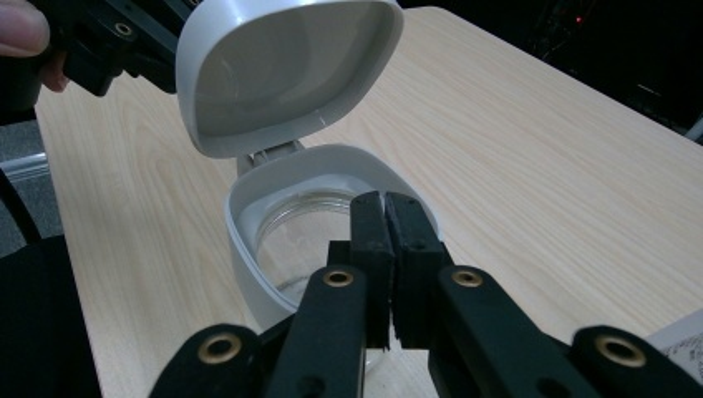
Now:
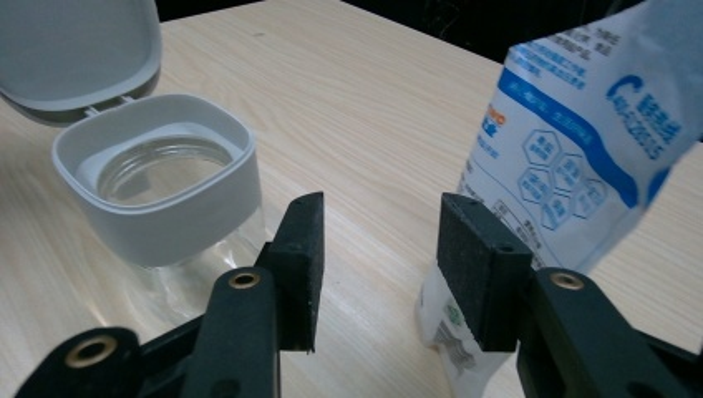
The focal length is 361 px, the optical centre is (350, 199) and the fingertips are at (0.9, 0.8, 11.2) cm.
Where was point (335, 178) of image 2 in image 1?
[463, 237]
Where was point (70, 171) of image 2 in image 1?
[234, 218]
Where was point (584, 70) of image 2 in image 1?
out of view
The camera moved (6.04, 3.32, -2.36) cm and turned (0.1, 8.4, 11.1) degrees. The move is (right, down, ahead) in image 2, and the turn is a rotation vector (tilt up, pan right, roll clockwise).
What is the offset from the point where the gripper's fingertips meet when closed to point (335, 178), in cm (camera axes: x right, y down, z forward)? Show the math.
In image 1: (463, 237)
Lens distortion: small
With the camera's turn undone = (463, 237) rotated by (-0.1, -8.4, -11.1) degrees = (412, 220)
Parallax in x = 412 − 335 = 77 px
Pixels from centre = 412 − 350 = 62 px
Depth = (focal length × move right − pixels from centre × move ahead) / parallax = (361 × 6.04 − 62 × (-2.36)) / 77 = (2180.44 − (-146.32)) / 77 = 2326.76 / 77 = 30.2 cm
Right of the camera = (x − centre x) × depth / focal length = (335 − 350) × 30.2 / 361 = -1.3 cm
Down from the camera = (y − centre y) × depth / focal length = (178 − 199) × 30.2 / 361 = -1.8 cm
Offset = (right, down, depth) − fingertips = (-1.3, -1.8, 30.2) − (0.9, 0.8, 11.2) = (-2.2, -2.6, 19.0) cm
Between the fingers? no
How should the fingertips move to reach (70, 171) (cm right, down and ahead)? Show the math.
In image 1: (234, 218)
Lens distortion: small
With the camera's turn undone = (234, 218) rotated by (-0.1, -8.4, -11.1) degrees = (179, 248)
Parallax in x = 179 − 70 = 109 px
Pixels from centre = 179 − 350 = -171 px
Depth = (focal length × move right − pixels from centre × move ahead) / parallax = (361 × 6.04 − (-171) × (-2.36)) / 109 = (2180.44 − 403.56) / 109 = 1776.88 / 109 = 16.3 cm
Right of the camera ≈ -12.8 cm
Down from the camera ≈ -1.3 cm
Offset = (right, down, depth) − fingertips = (-12.8, -1.3, 16.3) − (0.9, 0.8, 11.2) = (-13.7, -2.1, 5.1) cm
Between the fingers? no
